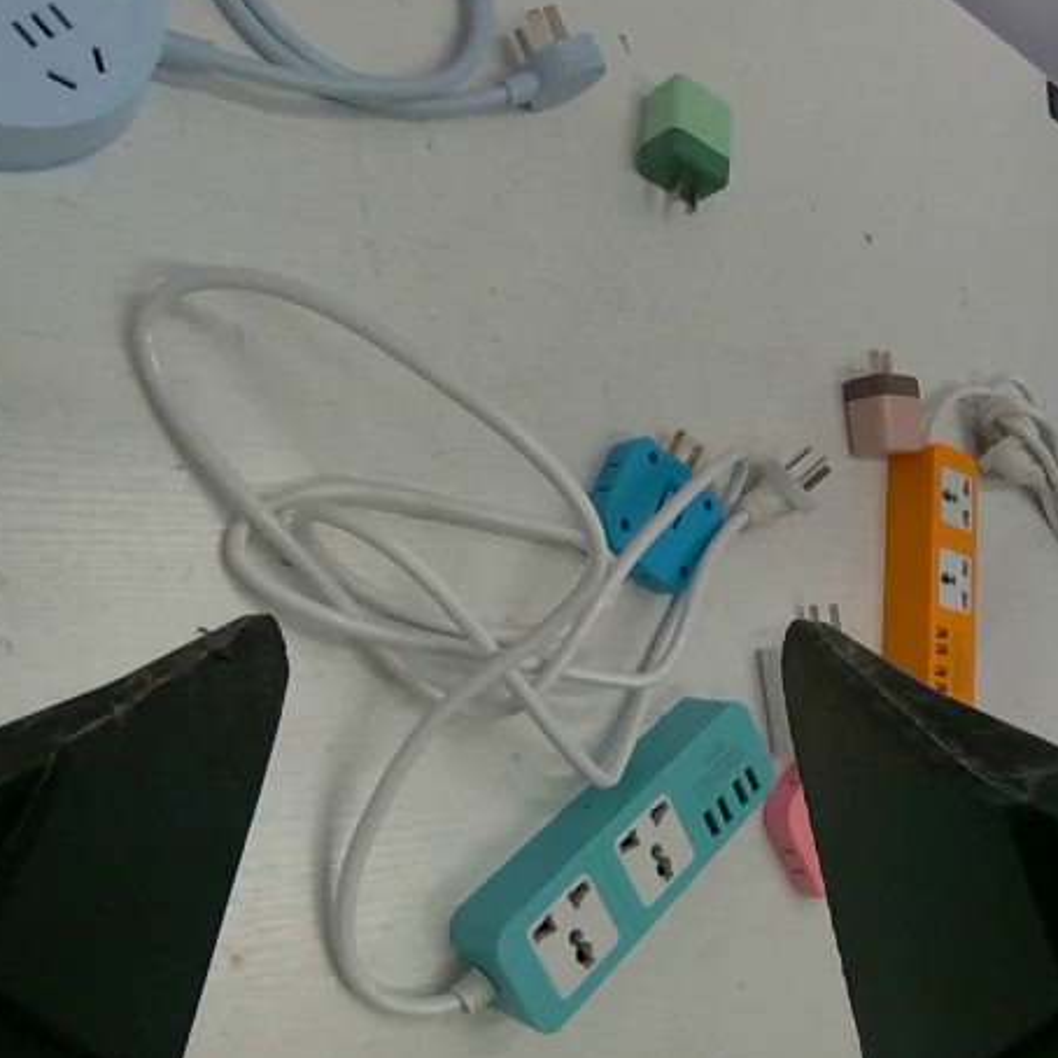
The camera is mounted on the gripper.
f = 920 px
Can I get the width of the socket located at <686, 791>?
5.8cm
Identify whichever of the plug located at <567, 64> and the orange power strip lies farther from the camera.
I think the orange power strip.
